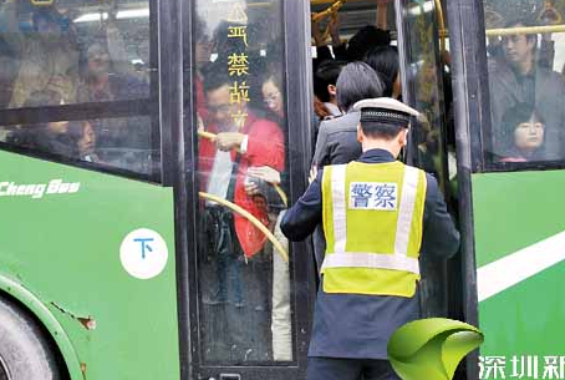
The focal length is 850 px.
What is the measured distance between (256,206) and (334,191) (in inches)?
37.8

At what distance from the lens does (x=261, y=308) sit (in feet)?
13.6

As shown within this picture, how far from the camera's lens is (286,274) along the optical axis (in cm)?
406

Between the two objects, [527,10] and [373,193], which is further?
[527,10]

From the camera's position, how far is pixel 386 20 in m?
5.45

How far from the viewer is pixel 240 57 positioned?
4.11 m

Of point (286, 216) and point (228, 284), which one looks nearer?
point (286, 216)

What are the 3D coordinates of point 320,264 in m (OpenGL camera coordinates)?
(0.17, -0.34, -3.87)

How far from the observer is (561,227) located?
145 inches

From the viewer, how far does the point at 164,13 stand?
162 inches

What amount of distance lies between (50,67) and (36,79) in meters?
0.09

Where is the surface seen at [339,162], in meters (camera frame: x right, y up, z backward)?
(0.25, 0.12, -3.80)

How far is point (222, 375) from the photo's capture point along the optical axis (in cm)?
413

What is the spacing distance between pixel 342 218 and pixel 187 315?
125cm

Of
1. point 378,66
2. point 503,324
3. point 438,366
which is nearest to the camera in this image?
point 438,366

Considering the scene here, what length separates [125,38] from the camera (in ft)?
13.7

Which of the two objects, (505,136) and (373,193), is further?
(505,136)

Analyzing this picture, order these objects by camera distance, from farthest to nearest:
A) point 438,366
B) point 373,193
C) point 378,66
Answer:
point 378,66 > point 373,193 > point 438,366

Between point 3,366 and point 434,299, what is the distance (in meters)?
2.23

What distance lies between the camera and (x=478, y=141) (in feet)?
12.4

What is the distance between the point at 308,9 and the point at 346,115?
22.1 inches

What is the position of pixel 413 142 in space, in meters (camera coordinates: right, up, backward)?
(0.61, 0.22, -3.92)

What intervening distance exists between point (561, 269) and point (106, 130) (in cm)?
221
